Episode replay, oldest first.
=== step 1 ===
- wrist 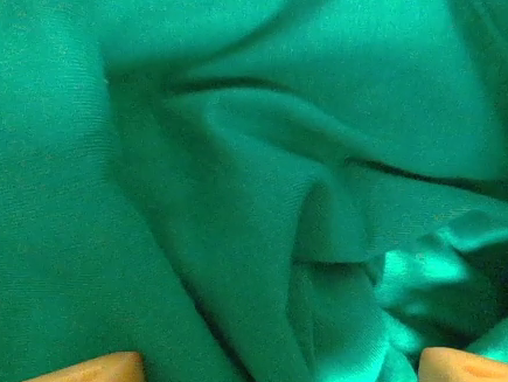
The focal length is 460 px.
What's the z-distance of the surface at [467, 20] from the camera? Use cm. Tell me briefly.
12.0 centimeters.
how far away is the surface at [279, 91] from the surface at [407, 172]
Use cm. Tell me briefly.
Just about 4.3 centimeters.
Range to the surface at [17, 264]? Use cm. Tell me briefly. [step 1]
Roughly 9.6 centimeters from the viewpoint.
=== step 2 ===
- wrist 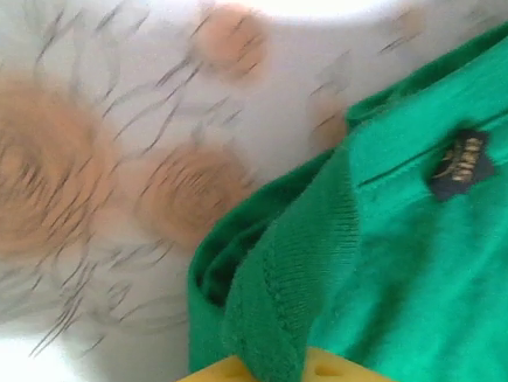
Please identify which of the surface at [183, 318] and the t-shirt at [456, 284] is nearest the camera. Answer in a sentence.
That would be the surface at [183, 318].
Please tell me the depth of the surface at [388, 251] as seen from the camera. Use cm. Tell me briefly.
13.6 centimeters from the camera.
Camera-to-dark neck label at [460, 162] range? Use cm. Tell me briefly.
12.9 centimeters or so.
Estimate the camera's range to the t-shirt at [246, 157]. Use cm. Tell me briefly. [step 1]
Close to 10.7 centimeters.
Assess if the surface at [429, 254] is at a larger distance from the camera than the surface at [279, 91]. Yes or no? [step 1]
Yes.
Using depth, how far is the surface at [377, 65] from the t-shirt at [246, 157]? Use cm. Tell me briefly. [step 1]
Just about 4.4 centimeters.
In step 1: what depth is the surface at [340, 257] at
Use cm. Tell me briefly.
Estimated at 11.8 centimeters.
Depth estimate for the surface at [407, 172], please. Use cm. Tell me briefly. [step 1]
Roughly 12.6 centimeters.
